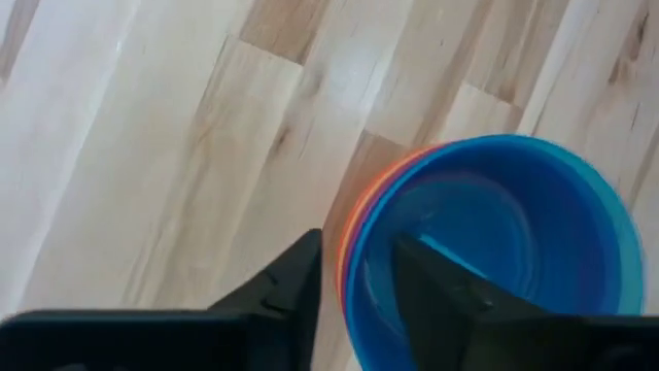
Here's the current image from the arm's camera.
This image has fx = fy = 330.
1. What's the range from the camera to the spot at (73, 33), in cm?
16.7
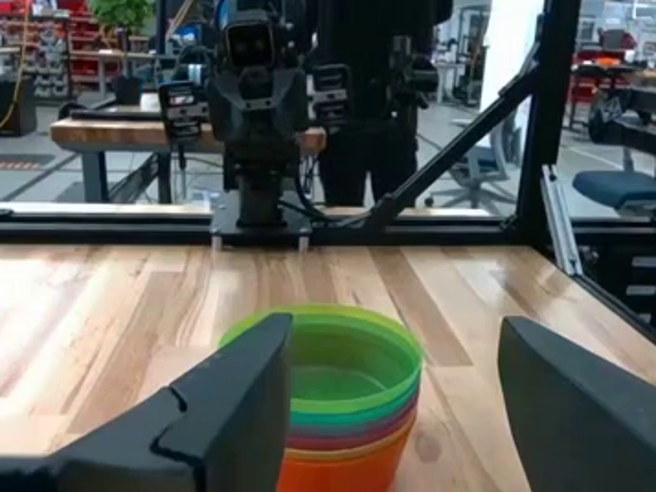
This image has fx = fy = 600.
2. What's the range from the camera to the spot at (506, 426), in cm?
41.5
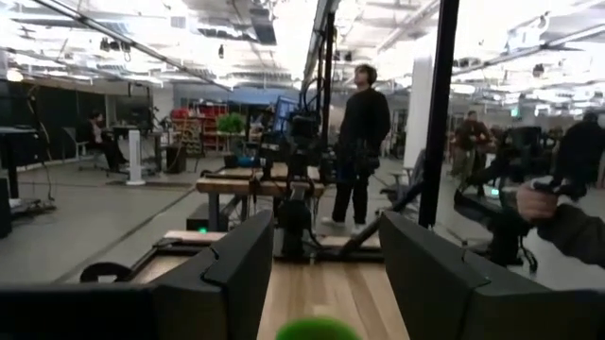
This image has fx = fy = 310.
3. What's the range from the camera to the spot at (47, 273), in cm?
225.9
